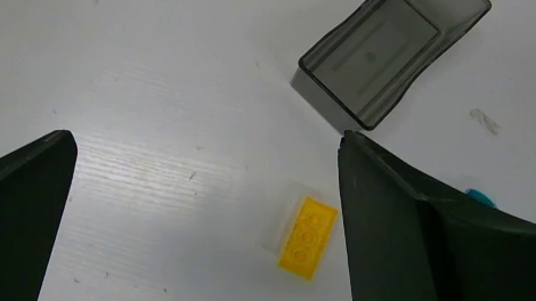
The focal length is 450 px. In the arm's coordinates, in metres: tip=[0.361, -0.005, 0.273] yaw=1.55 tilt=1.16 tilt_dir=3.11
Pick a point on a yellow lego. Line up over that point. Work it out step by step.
Yellow lego: pixel (300, 257)
Going straight down, the gripper lands at: (196, 192)
Error right in the picture ≈ 0.086 m
Error up in the picture ≈ -0.053 m
Picture right, in the arm's axes = (cos(yaw), sin(yaw)) = (cos(1.55), sin(1.55)) = (0.021, 1.000)
Picture up, in the arm's axes = (-sin(yaw), cos(yaw)) = (-1.000, 0.021)
Move = error right · picture right + error up · picture up = 0.086 · (0.021, 1.000) + (-0.053) · (-1.000, 0.021) = (0.055, 0.085) m
Goal = tip + move = (0.361, -0.005) + (0.055, 0.085) = (0.416, 0.080) m
Length of the move = √(0.055² + 0.085²) = 0.101 m
Lined up before the move (within 0.02 m)? 0.101 ≥ 0.02, so no
